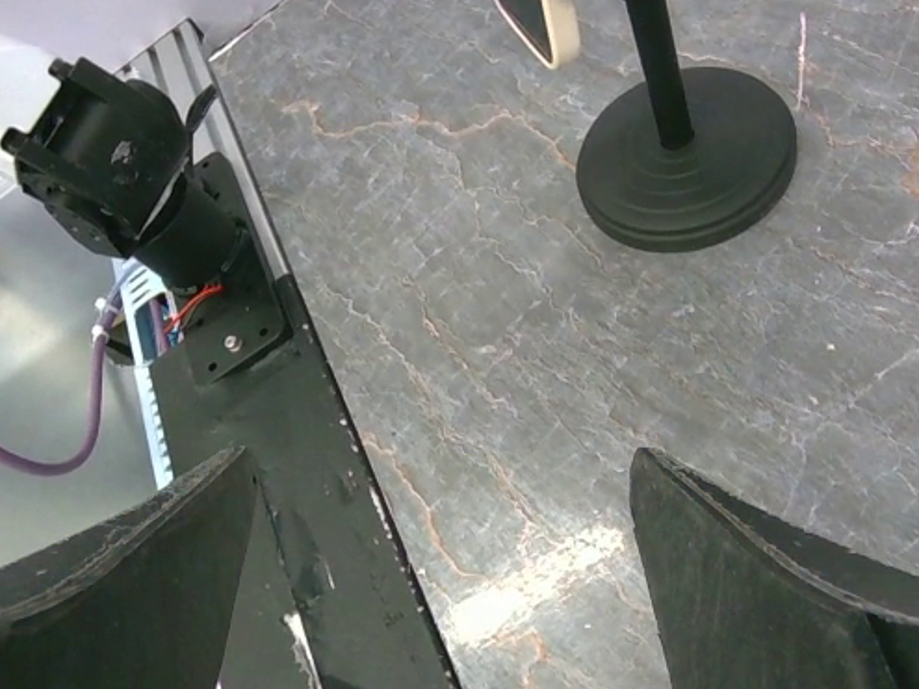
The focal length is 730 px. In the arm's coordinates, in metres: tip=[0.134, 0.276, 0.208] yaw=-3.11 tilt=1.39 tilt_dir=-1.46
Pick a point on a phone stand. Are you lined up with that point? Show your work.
Phone stand: pixel (687, 158)
Going straight down, the gripper lands at: (625, 619)
Gap right in the picture: about 0.064 m
Gap up in the picture: about 0.218 m
Picture right, in the arm's axes = (cos(yaw), sin(yaw)) = (cos(-3.11), sin(-3.11)) = (-1.000, -0.032)
Picture up, in the arm's axes = (-sin(yaw), cos(yaw)) = (0.032, -1.000)
Move = gap right * picture right + gap up * picture up = 0.064 * (-1.000, -0.032) + 0.218 * (0.032, -1.000) = (-0.057, -0.220) m
Target = tip + move = (0.134, 0.276) + (-0.057, -0.220) = (0.077, 0.056) m
Distance to move = sqrt((-0.057)^2 + (-0.220)^2) = 0.227 m
Lined up (within 0.02 m)? 0.227 >= 0.02, so no
